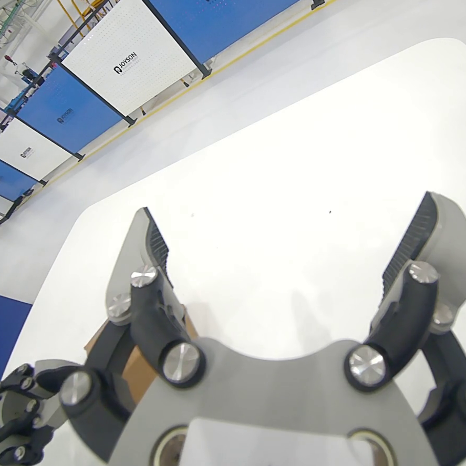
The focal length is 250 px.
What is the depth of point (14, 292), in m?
2.467
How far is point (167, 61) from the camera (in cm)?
311.1
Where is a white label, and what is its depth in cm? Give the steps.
Pixel: (218, 453)
Edge pixels: (183, 450), (371, 450)
Apparent size = 371 - 183 = 188 px
Actual size ≈ 3.5 cm
Distance from the camera = focal length · actual size / apparent size = 250 · 3.5 / 188 = 4.7 cm
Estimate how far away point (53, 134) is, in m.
3.823
